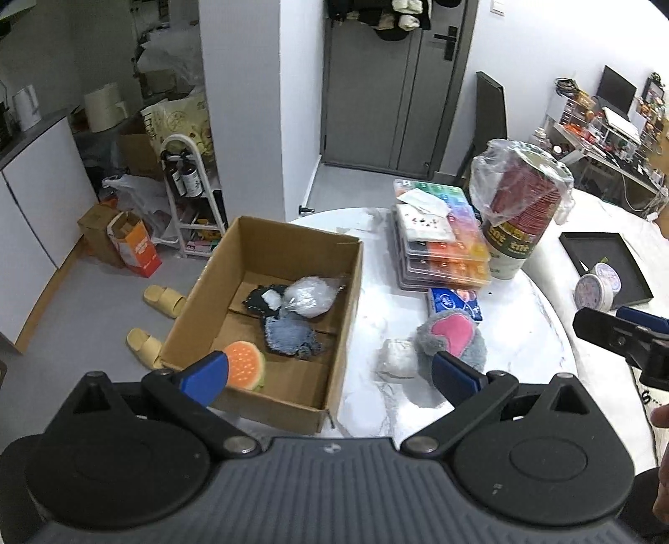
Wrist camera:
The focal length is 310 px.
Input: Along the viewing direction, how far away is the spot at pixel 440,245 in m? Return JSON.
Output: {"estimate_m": 0.41}
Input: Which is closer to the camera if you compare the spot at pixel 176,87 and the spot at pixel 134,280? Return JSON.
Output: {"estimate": "spot at pixel 134,280"}
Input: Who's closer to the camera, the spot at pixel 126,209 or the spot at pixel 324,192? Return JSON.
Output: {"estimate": "spot at pixel 126,209"}
